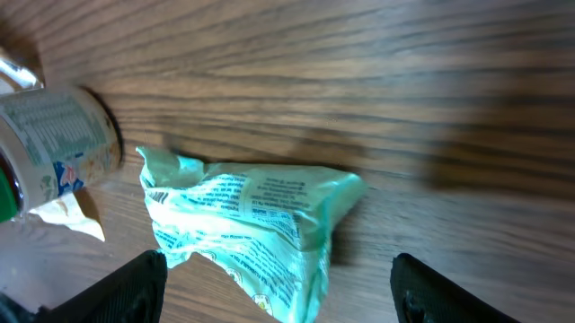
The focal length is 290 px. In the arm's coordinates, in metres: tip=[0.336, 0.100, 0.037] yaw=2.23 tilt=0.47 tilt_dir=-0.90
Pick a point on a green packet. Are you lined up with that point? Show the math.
Green packet: pixel (252, 214)
Where the gripper would land: (308, 232)
Error right in the picture ≈ -0.023 m
Error up in the picture ≈ 0.001 m
Picture right, in the arm's axes = (cos(yaw), sin(yaw)) = (cos(2.23), sin(2.23)) = (-0.612, 0.790)
Picture up, in the arm's axes = (-sin(yaw), cos(yaw)) = (-0.790, -0.612)
Move = error right * picture right + error up * picture up = -0.023 * (-0.612, 0.790) + 0.001 * (-0.790, -0.612) = (0.013, -0.019) m
New position = tip + move = (0.336, 0.100) + (0.013, -0.019) = (0.349, 0.081) m
Length of the move = sqrt(0.013^2 + (-0.019)^2) = 0.023 m
Lined up (within 0.02 m)? 0.023 >= 0.02, so no
